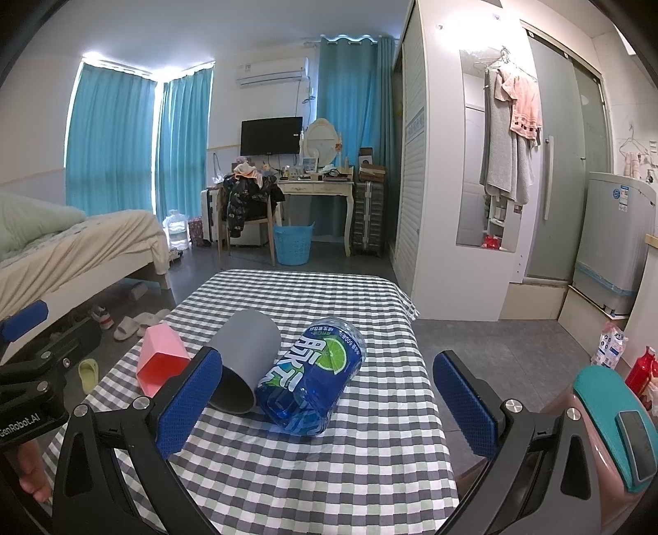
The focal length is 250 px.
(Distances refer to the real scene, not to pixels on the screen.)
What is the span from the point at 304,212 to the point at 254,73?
6.041 feet

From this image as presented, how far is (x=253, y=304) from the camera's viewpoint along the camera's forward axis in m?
0.42

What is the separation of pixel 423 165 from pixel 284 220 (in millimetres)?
1895

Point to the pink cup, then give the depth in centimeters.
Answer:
[158,356], 19.0 centimeters

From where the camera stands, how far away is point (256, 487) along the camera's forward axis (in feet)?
0.46

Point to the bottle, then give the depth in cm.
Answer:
(312, 383), 18.5 cm

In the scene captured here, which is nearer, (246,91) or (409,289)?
(409,289)

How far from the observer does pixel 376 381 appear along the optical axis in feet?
0.86

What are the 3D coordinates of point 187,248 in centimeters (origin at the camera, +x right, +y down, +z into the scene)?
(-161.5, -32.5, 256.6)

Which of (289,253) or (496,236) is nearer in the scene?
(496,236)

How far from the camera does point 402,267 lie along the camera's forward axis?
1671 millimetres

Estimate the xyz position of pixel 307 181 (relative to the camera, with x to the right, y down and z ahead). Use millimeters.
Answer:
(-202, -895, 2260)

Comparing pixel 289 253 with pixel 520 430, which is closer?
pixel 520 430

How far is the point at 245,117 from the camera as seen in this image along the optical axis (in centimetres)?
243.9

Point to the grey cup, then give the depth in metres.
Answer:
(242, 350), 0.214 metres

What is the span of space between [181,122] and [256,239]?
7.084 feet

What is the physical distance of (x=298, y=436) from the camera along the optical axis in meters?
0.20

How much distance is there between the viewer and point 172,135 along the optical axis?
2.66 m

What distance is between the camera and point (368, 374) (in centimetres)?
27.1

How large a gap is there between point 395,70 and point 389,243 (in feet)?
6.21
